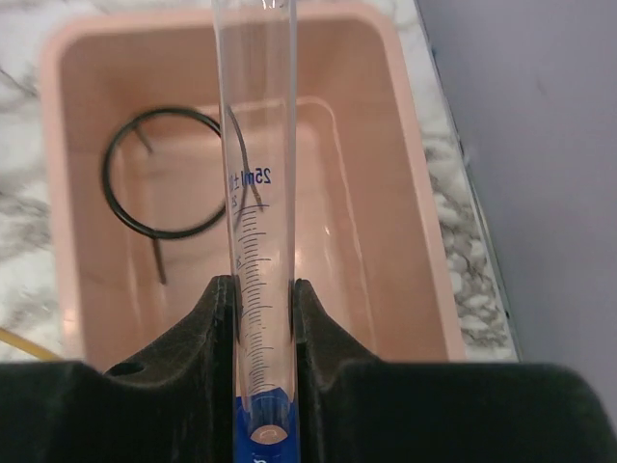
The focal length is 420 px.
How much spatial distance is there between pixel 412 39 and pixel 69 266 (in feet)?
1.28

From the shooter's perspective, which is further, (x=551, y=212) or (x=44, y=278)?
(x=551, y=212)

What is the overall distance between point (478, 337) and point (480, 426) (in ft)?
1.35

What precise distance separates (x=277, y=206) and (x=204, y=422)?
66mm

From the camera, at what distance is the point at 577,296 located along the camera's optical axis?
14.37 inches

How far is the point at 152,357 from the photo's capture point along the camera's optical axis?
0.08 metres

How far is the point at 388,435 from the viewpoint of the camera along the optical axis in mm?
30

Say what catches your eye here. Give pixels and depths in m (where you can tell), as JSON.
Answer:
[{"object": "black wire ring", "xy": [165, 174]}, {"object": "clear graduated vial", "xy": [259, 164]}, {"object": "pink bin", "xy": [412, 241], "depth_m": 0.270}]

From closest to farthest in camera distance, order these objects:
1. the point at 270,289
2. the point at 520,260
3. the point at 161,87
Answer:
the point at 270,289
the point at 161,87
the point at 520,260

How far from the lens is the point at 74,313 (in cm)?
20.4

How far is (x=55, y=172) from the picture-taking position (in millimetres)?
212

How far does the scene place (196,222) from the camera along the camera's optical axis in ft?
1.19

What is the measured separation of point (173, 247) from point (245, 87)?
264 millimetres

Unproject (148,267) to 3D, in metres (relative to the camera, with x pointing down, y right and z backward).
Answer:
(0.030, -0.135, -0.345)

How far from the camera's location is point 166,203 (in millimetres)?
360

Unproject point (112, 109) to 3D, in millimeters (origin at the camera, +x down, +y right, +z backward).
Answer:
(-84, -135, -280)

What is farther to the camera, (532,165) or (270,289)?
(532,165)

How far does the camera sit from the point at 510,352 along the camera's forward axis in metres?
0.41
